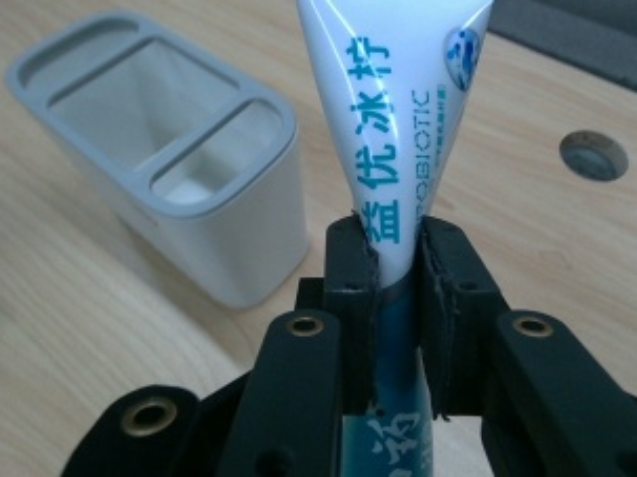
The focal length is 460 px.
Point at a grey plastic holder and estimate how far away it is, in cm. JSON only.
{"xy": [169, 152], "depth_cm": 19.4}
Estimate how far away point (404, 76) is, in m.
0.084
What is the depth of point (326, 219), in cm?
31.1
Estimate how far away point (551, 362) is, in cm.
6.2
